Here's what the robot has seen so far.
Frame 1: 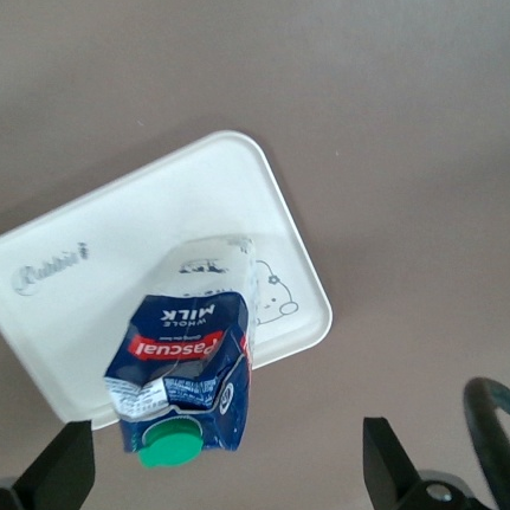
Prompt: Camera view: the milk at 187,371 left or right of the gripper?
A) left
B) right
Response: A)

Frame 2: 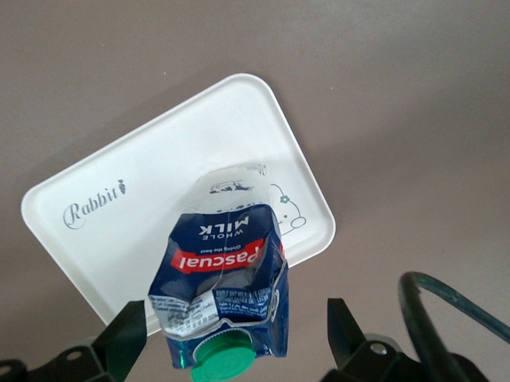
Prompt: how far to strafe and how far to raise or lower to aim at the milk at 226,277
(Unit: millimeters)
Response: 5 millimeters left, 15 millimeters up.

